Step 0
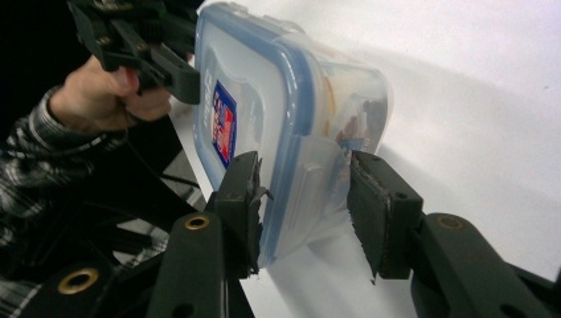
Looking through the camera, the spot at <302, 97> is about 8.4 cm away.
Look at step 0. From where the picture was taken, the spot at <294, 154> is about 8.8 cm away.
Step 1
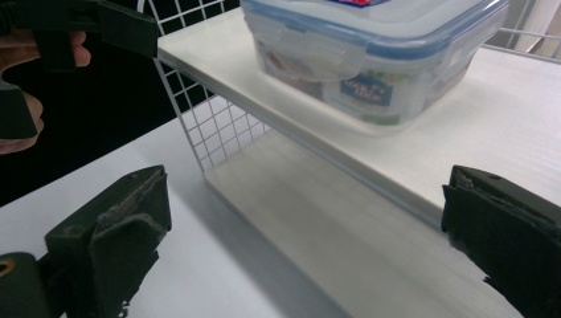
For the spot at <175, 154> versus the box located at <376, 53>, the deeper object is the spot at <175, 154>.
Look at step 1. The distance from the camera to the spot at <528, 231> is 6.2 cm.
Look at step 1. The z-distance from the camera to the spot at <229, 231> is 35.2 cm.
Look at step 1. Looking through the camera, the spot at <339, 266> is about 29.1 cm away.
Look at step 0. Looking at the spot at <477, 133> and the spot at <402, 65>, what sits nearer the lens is the spot at <477, 133>.
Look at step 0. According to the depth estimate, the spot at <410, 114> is 15.1 cm from the camera.
